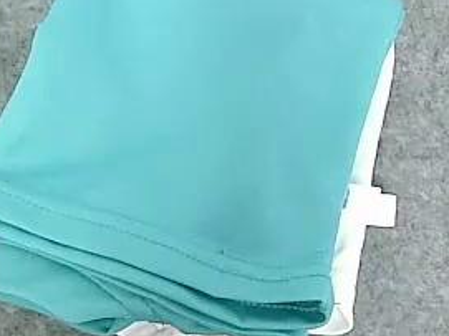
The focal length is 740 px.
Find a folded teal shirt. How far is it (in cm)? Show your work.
Position in the image: (197, 111)
Endpoints: (21, 79), (394, 214)
Apparent size = sqrt((394 - 21)^2 + (214 - 79)^2) = 397 px
True size ≈ 15.9 cm
Distance from the camera = focal length * true size / apparent size = 740 * 15.9 / 397 = 29.6 cm
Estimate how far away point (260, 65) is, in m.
0.303
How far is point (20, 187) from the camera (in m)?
0.271
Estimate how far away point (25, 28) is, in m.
0.332
